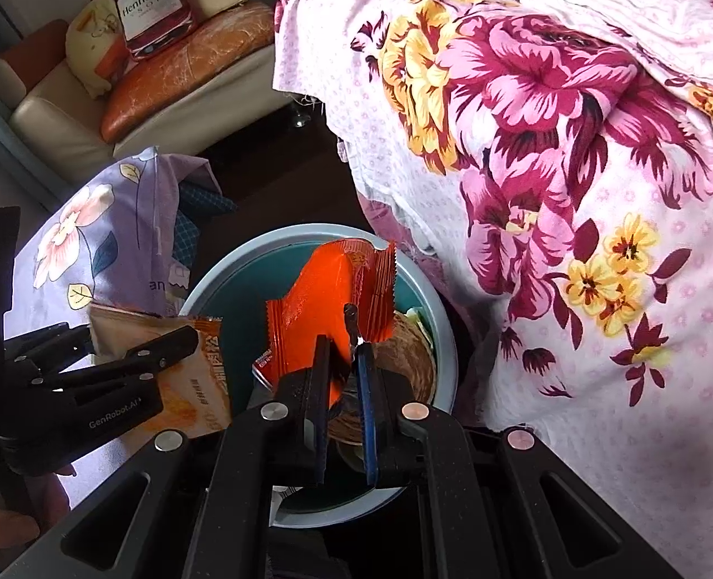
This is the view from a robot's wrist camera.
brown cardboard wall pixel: brown cardboard wall not visible
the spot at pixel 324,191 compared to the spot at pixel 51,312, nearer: the spot at pixel 51,312
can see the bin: yes
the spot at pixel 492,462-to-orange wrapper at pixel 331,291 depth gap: 5 cm
